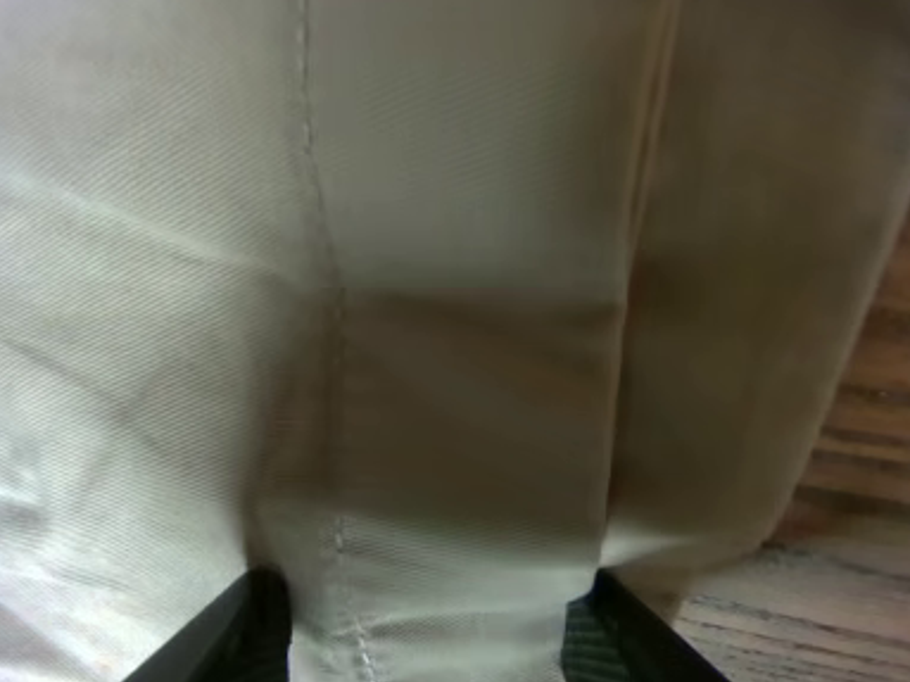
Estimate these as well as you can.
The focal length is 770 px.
What's the distance from the claw tips to the shorts at pixel (433, 264)? Tell me briefly.
Answer:
Looks like 4.6 cm.
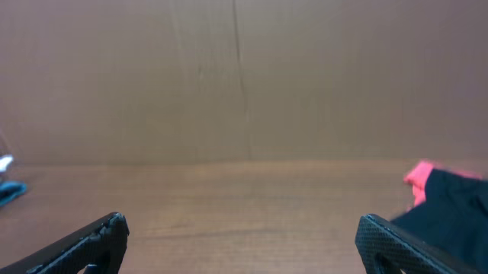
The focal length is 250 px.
What's the distance from the claw tips to the black garment at pixel (450, 202)? Tell me briefly.
Answer:
Looks like 44.9 cm.
